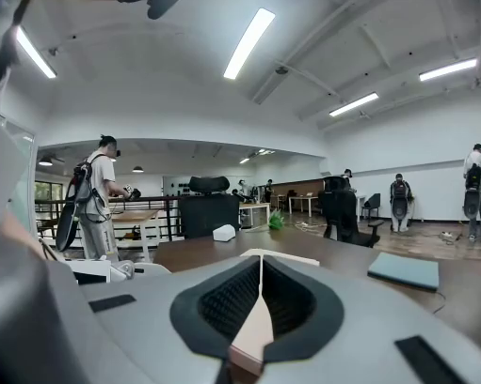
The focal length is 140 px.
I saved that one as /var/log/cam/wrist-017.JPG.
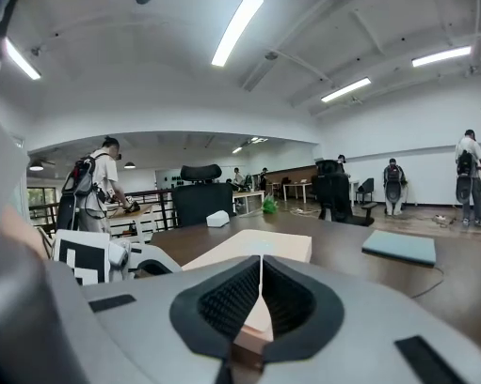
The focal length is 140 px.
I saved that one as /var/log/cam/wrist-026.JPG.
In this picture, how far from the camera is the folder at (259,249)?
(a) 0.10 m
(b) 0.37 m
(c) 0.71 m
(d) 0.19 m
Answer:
(b)
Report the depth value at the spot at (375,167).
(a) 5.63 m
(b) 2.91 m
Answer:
(b)
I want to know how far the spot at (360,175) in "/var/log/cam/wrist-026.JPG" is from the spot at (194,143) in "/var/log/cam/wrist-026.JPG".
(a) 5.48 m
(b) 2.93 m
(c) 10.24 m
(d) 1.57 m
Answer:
(a)
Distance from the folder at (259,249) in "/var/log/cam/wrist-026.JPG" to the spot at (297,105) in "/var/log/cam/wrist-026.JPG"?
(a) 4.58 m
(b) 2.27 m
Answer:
(a)
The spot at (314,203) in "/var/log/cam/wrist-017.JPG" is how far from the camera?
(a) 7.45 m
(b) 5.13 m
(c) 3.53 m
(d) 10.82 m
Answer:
(b)
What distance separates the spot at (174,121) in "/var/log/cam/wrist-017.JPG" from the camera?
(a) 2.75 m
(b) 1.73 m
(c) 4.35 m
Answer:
(a)
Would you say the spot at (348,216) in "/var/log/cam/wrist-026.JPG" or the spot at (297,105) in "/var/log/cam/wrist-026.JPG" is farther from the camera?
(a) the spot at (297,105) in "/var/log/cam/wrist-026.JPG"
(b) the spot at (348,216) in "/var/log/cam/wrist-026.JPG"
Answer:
(a)
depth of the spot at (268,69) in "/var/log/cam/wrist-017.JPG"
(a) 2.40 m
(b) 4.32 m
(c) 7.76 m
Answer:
(a)
